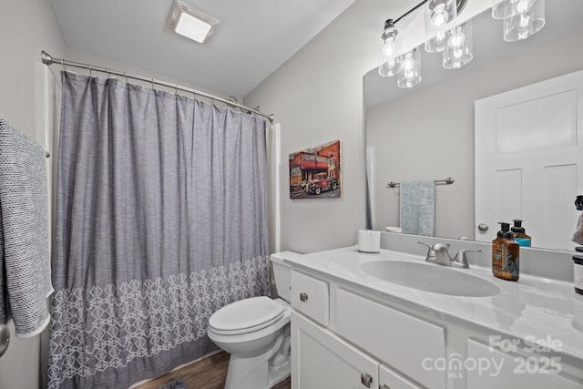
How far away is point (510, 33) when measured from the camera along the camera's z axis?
856 mm

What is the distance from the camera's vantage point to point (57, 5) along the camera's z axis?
140 cm

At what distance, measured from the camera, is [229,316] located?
1.43m

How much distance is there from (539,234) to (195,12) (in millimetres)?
2103

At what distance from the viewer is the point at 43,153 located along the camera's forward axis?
2.83ft

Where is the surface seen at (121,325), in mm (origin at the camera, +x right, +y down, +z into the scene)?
(-1055, 815, 1396)

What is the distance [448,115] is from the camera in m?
1.03

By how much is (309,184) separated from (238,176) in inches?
24.4

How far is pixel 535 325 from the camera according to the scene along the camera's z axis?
483mm

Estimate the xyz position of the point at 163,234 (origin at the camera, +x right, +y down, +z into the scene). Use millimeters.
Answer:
(-888, 278, 1559)

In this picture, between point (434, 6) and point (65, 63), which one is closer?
point (434, 6)

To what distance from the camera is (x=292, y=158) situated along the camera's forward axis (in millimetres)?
1933

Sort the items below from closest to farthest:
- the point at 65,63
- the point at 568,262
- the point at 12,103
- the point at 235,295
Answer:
the point at 568,262 < the point at 12,103 < the point at 65,63 < the point at 235,295

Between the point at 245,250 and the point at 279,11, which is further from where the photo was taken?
the point at 245,250

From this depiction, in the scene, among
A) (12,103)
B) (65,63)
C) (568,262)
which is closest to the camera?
(568,262)

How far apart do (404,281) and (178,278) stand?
4.77ft

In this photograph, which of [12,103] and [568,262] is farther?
[12,103]

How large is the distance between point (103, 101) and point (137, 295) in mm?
1257

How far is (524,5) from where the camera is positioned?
0.82 m

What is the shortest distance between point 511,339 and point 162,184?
1.79 meters

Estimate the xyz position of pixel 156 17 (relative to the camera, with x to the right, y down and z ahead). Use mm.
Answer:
(-908, -1187, 1509)

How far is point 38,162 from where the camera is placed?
30.7 inches

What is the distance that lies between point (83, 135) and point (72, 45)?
1.01m
